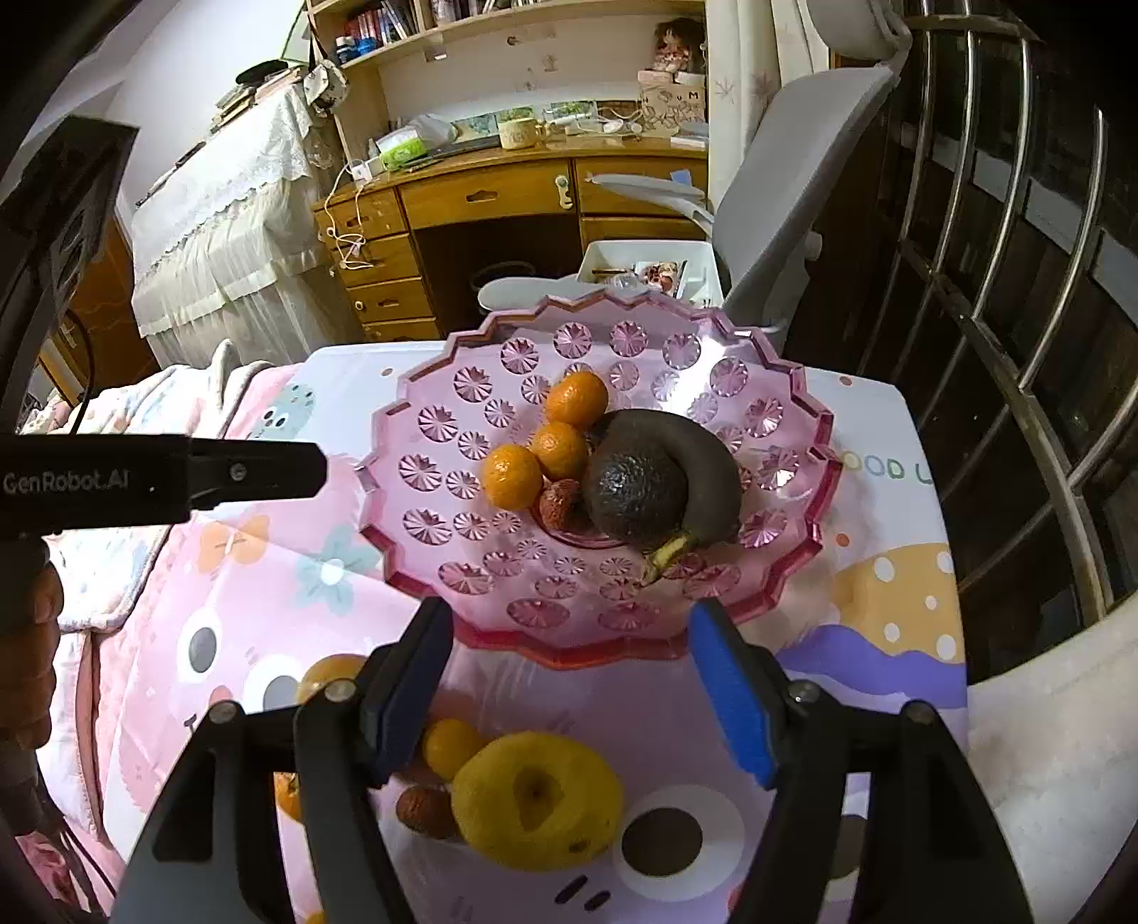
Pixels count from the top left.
The span of the avocado at [634, 485] from edge to edge is 0.058 m.
In reality, the tiny orange fruit at [578, 399] is 0.039 m wide.
Measured from the camera, the farther of the avocado at [634, 485] and the tiny orange fruit at [578, 399] is the tiny orange fruit.
